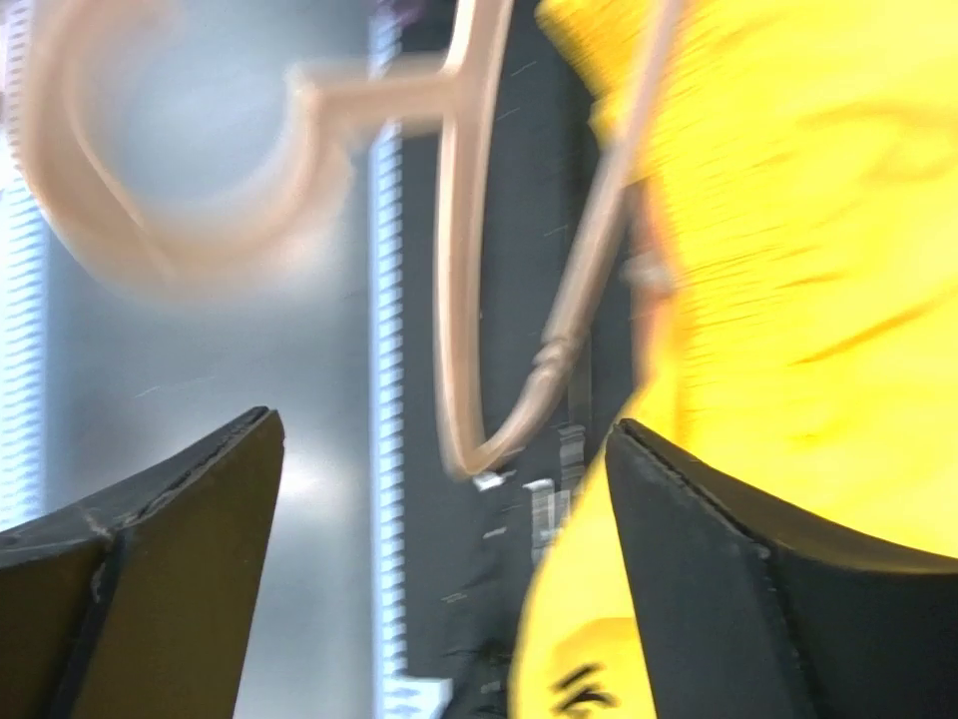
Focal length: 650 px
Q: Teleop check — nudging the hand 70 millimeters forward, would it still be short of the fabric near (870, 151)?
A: yes
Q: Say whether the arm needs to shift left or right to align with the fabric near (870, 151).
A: right
